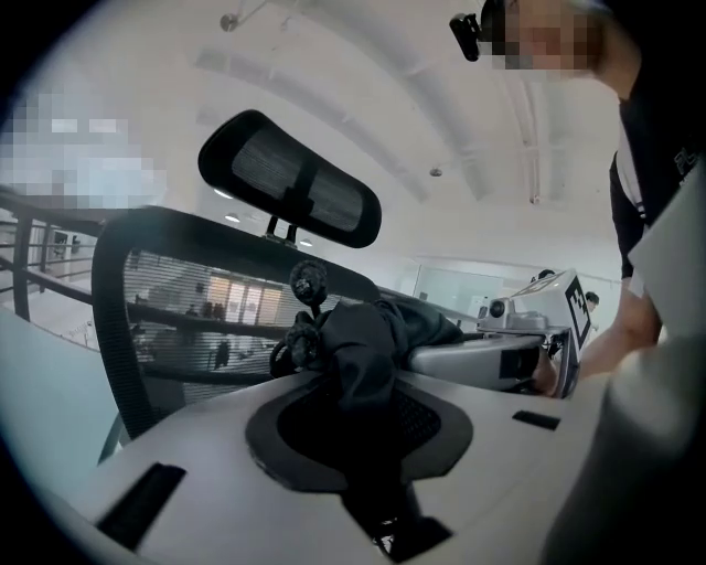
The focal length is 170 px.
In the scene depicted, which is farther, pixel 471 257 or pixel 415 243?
pixel 415 243

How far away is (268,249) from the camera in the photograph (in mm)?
268

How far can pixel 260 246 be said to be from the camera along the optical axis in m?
0.258

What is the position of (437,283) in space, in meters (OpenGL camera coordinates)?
(2.975, 0.035, -5.560)

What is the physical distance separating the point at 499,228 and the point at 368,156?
129.86 inches

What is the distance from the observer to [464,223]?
3.488 metres

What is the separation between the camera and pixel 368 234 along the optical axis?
377 millimetres

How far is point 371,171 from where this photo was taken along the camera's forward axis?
3670 millimetres

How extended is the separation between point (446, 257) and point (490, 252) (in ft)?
3.497

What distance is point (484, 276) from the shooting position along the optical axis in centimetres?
447.3

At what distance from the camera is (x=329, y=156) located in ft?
11.143

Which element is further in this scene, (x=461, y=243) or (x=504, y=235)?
(x=461, y=243)

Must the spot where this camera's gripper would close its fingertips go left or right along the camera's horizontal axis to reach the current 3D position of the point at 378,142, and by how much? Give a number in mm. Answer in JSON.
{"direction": "right", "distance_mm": 507}

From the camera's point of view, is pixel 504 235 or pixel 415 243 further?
pixel 415 243

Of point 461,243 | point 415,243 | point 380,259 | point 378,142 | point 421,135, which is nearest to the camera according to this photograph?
point 421,135

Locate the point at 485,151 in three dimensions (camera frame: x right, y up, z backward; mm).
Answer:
(2286, 2291, -1968)

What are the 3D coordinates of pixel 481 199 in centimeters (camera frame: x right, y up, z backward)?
(304.5, 202.5, -315.0)

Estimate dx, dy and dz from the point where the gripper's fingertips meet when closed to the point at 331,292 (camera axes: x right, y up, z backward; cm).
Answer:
(-5.8, 3.3, -26.3)

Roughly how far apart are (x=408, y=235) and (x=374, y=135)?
2.827 m

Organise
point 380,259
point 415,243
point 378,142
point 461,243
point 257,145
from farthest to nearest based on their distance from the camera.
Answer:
point 380,259, point 415,243, point 461,243, point 378,142, point 257,145

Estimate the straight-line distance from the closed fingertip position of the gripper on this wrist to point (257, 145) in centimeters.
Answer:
33.8

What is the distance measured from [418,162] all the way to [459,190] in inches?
46.29

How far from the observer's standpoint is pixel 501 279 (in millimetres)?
4109

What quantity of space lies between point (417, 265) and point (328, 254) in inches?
161.07

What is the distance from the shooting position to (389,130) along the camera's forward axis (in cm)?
239.4

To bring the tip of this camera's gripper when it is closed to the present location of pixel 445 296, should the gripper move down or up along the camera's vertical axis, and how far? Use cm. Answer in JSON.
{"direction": "down", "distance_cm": 36.9}

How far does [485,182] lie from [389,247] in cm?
317.1
